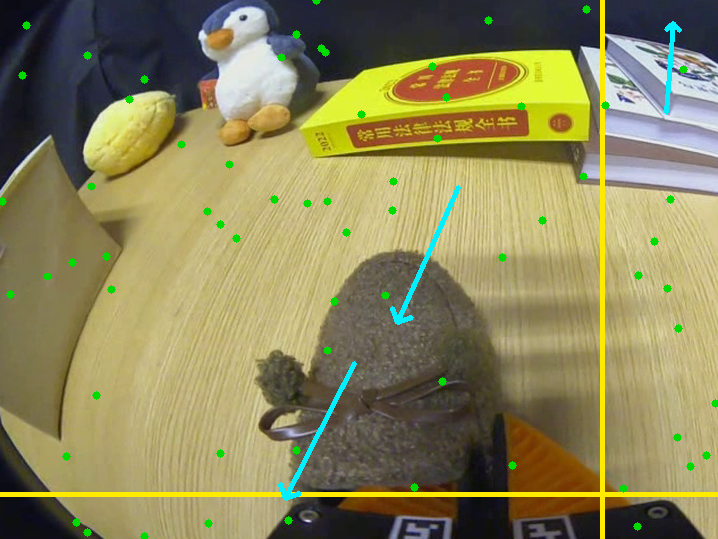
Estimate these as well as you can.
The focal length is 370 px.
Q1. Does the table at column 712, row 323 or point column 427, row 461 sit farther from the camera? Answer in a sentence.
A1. The table at column 712, row 323 is farther.

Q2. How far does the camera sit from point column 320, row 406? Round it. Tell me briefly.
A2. Roughly 0.13 meters.

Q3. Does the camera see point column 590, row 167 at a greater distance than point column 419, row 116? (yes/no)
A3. no

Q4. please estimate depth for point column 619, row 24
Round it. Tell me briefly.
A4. 0.33 meters, roughly.

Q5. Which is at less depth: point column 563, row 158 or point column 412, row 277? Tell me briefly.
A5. Looks like point column 412, row 277.

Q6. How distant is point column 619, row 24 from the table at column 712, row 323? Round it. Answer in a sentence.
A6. They're about 0.51 meters apart.

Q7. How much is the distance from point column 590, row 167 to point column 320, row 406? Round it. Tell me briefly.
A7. Around 0.28 meters.

